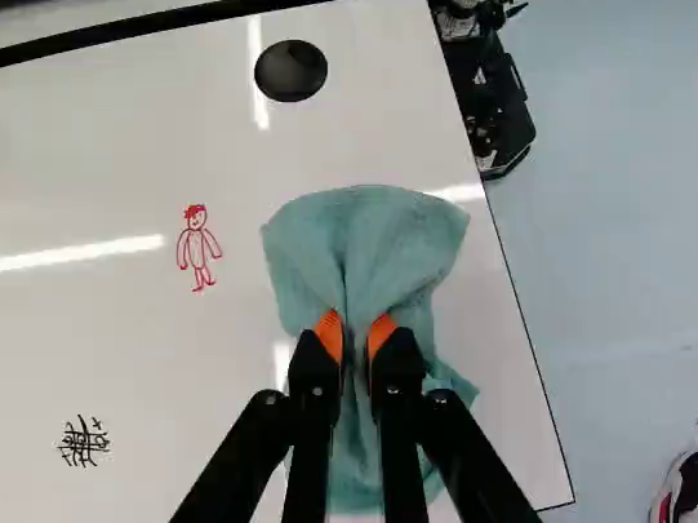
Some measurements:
Input: Verify: width of the black scribbled grid at (85, 440) > 4.1 inches? Format: JSON
Output: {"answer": false}
Input: Which is the far one, the green towel at (368, 235) or the black scribbled grid at (85, 440)? Format: JSON
Output: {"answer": "black scribbled grid"}
Input: I'm wondering how far the green towel at (368, 235) is from the black scribbled grid at (85, 440). (Unit: inches) Format: JSON
Output: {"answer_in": 13.3}
